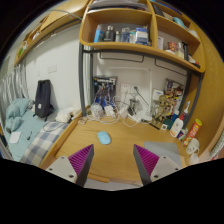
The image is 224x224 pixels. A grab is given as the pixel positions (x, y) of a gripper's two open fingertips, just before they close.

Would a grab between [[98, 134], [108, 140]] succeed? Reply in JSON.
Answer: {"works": false, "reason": "too_narrow"}

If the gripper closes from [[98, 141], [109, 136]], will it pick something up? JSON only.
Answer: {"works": true}

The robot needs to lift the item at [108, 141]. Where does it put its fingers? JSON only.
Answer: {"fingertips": [[96, 139], [109, 135]]}

